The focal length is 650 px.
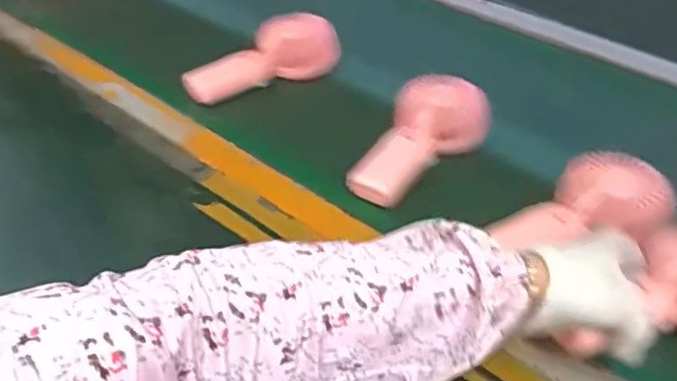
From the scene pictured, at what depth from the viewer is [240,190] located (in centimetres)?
62.7

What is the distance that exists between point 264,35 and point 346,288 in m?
0.49

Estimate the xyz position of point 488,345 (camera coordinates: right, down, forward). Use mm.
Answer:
(94, 98, 408)

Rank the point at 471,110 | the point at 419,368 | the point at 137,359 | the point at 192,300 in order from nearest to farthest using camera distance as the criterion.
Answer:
the point at 137,359 → the point at 192,300 → the point at 419,368 → the point at 471,110

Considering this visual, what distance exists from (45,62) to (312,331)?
1.940 ft

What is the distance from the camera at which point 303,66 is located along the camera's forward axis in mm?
770

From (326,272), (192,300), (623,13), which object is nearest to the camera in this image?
(192,300)

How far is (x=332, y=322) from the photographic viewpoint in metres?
0.36

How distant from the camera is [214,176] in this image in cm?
64.2

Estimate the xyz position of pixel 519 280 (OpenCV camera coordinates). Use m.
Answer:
(0.114, 0.057, 0.412)

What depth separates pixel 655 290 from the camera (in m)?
0.49

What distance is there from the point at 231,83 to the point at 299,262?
42.4cm

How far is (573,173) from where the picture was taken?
1.966ft

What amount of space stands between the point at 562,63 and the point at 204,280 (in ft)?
1.84

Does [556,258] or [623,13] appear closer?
[556,258]

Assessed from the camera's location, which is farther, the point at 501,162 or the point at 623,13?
the point at 623,13

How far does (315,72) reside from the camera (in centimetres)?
77.1

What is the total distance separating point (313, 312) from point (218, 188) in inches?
11.72

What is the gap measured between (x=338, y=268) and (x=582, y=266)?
16.8 centimetres

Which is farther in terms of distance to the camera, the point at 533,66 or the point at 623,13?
the point at 623,13

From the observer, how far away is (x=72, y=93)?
2.384ft

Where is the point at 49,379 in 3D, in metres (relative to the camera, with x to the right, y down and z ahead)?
(-0.115, 0.076, 0.255)

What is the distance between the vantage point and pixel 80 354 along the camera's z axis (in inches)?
10.57
